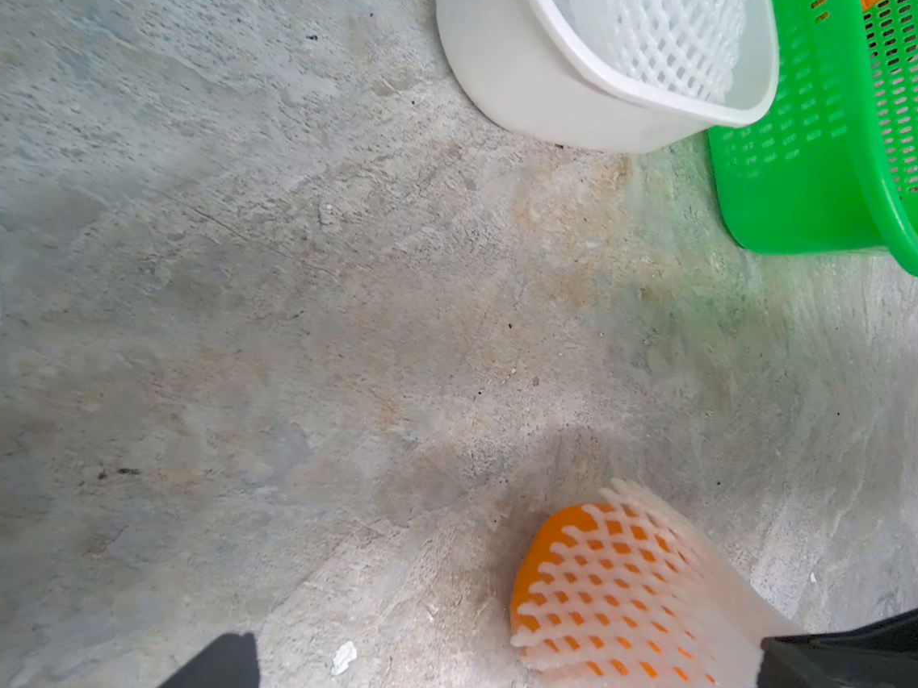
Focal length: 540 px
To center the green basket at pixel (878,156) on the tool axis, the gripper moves 15 cm to the right and 5 cm up.
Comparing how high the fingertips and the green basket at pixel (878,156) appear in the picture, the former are lower.
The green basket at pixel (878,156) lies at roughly 23 cm from the camera.
